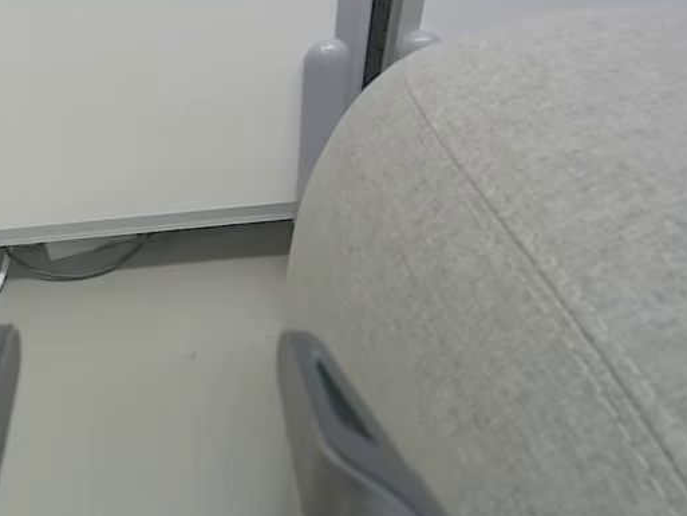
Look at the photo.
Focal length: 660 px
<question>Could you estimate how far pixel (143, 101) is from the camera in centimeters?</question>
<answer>58.8 centimetres</answer>
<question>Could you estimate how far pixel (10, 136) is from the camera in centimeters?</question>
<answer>56.8 centimetres</answer>
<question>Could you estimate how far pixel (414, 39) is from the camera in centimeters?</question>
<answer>62.8 centimetres</answer>
